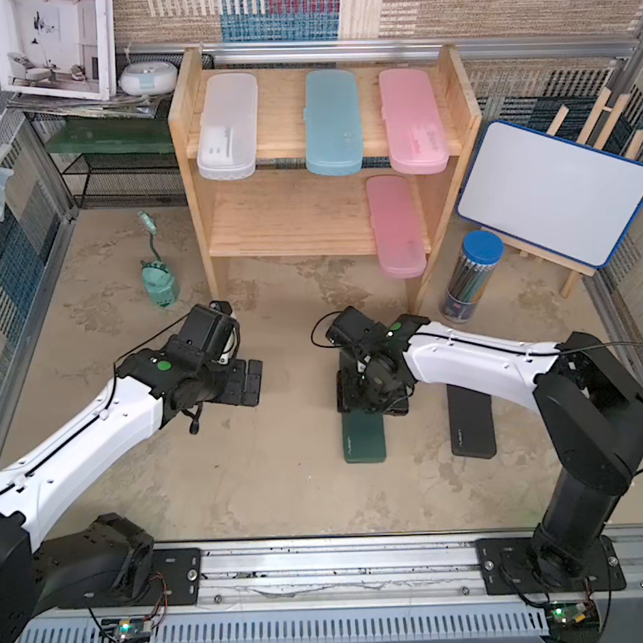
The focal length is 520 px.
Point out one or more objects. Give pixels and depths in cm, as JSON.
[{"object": "white translucent pencil case", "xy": [229, 125], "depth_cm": 70.2}, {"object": "wooden two-tier shelf", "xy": [308, 163], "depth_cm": 66.2}, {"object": "whiteboard on wooden easel", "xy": [507, 193], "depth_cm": 96.7}]
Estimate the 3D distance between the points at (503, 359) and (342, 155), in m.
0.307
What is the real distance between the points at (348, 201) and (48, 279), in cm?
71.5
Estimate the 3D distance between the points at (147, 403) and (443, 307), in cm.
65.6
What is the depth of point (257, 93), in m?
0.762
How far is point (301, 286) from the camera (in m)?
1.084
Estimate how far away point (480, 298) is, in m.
0.979
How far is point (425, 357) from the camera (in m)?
0.616
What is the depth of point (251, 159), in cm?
66.0
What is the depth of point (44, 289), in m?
1.139
